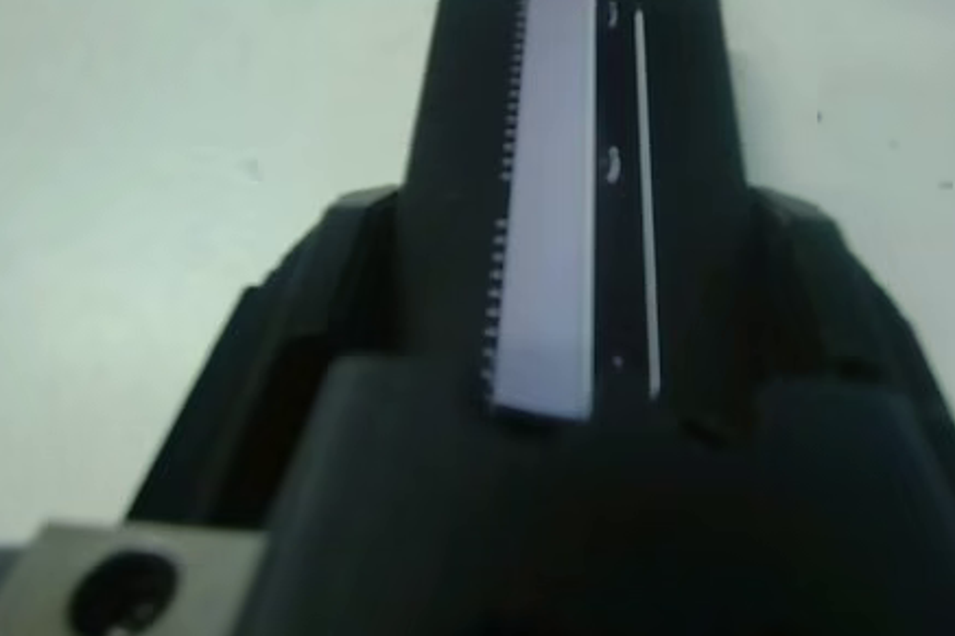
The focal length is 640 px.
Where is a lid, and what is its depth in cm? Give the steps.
Pixel: (575, 167)
Edges: (406, 180), (747, 187)
Span in the image = sqrt((747 - 406)^2 + (187 - 180)^2) = 341 px
Real span: about 5.2 cm
Distance from the camera = focal length * real span / span in the image = 640 * 5.2 / 341 = 9.8 cm
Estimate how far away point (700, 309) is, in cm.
8.9
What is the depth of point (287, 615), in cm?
4.2
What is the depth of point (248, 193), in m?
0.13
